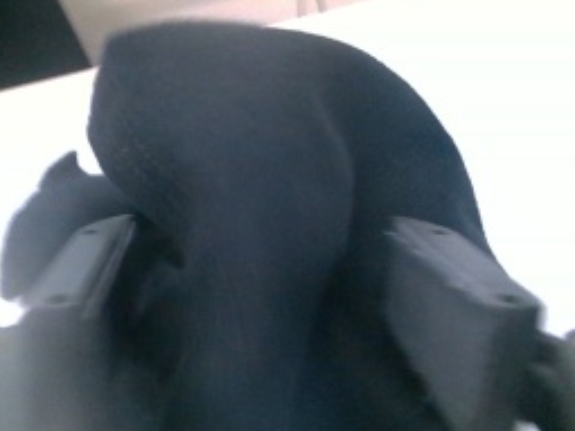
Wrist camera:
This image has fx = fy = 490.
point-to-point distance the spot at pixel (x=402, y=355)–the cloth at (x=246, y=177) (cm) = 4.2
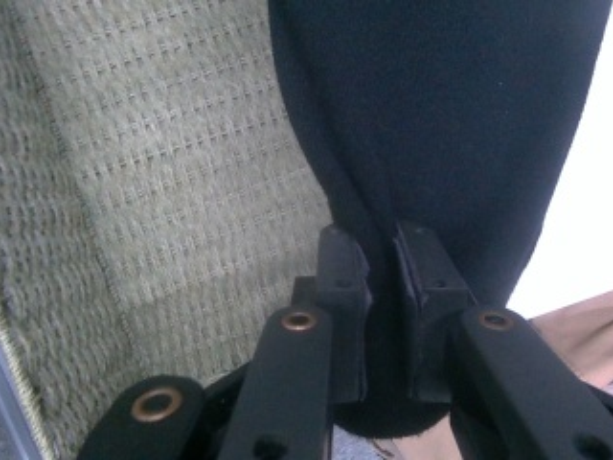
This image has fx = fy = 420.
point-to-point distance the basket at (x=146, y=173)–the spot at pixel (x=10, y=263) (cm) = 11.8
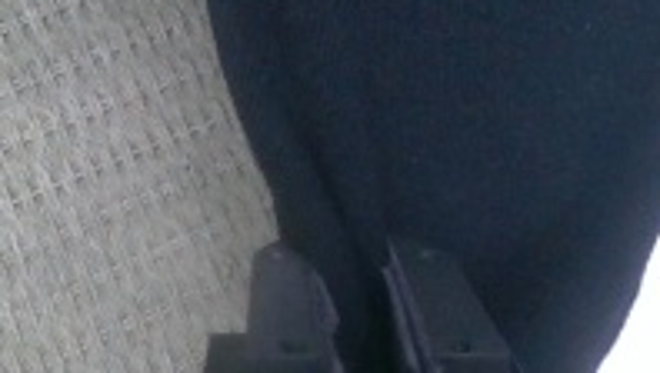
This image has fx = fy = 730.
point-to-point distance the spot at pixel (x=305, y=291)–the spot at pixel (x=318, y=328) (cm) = 1.3
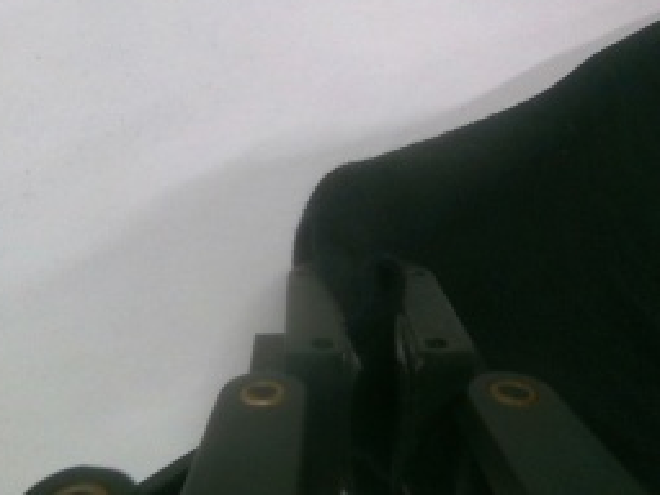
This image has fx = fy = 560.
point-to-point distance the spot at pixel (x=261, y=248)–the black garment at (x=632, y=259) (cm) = 11.0
